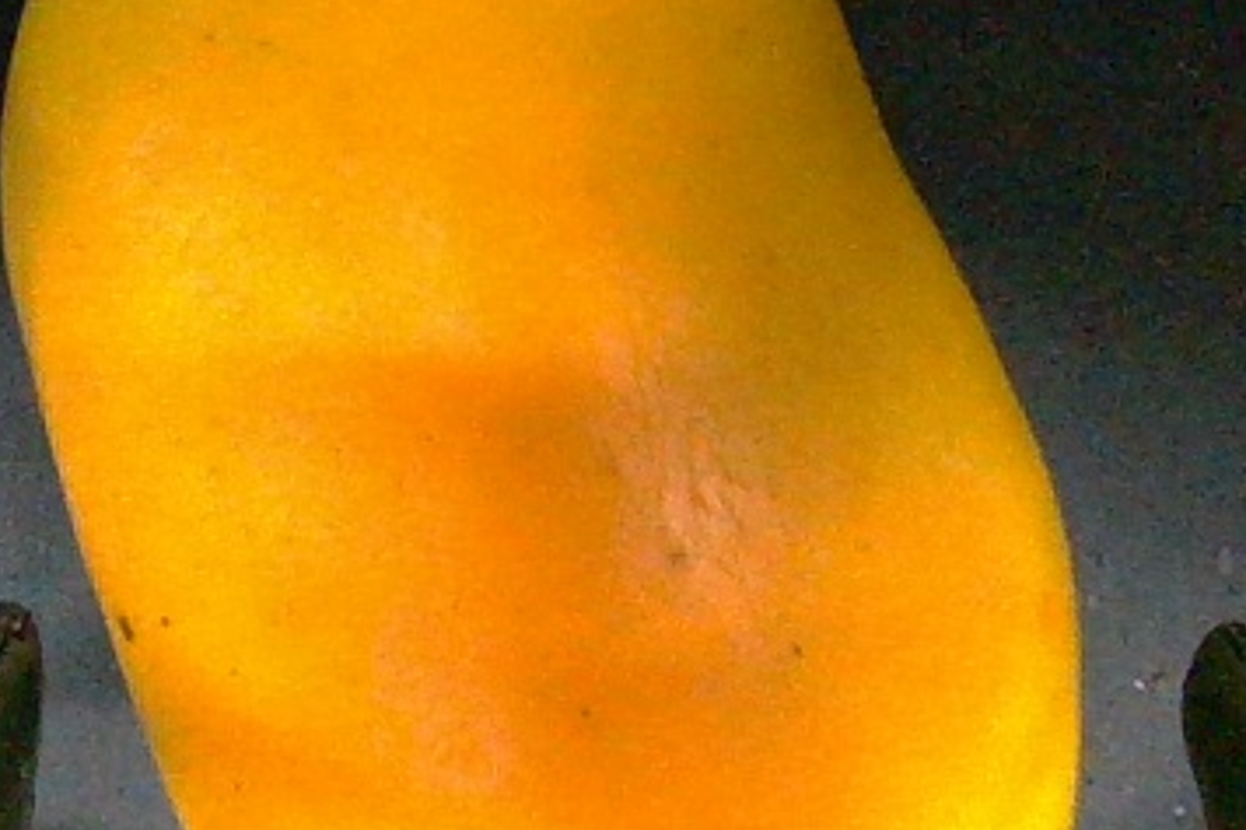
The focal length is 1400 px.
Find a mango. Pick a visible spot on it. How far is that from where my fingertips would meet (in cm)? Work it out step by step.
Where the fingertips would meet: pixel (607, 665), depth ≈ 10.0 cm
Mango: pixel (530, 372), depth ≈ 7.5 cm
Forward = object depth - fingertip depth = 7.5 - 10.0 = -2.5 cm
Right of the fingertips ≈ -0.6 cm
Down from the fingertips ≈ -2.1 cm
Total distance = √(forward² + right² + down²) = √((-2.5)² + (-0.6)² + (-2.1)²) = 3.3 cm
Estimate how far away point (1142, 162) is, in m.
0.12
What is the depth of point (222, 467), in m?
0.08
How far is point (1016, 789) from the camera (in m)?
0.08
